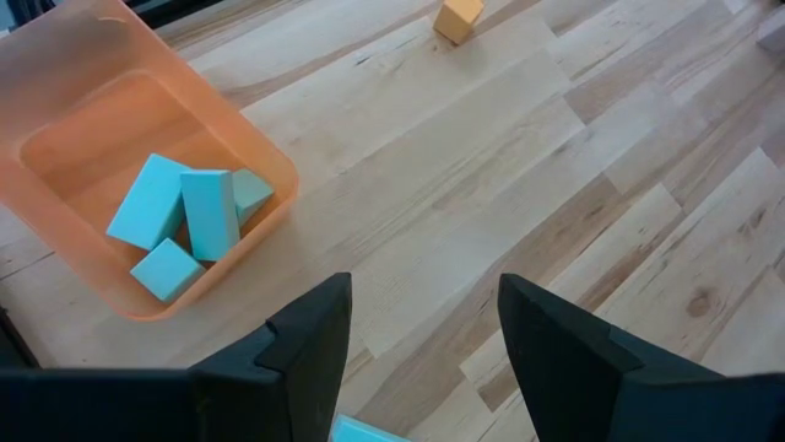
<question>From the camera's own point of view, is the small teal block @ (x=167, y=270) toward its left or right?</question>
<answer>left</answer>
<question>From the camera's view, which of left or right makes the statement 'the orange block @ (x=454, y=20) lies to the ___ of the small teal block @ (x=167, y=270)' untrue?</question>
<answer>left</answer>
